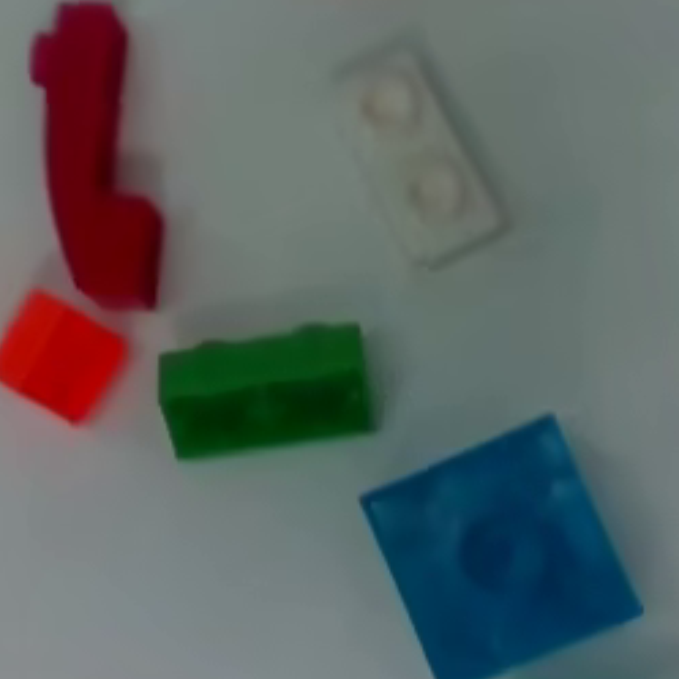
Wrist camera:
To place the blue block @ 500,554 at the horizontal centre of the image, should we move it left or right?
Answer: left
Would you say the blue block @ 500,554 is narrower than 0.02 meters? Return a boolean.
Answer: false
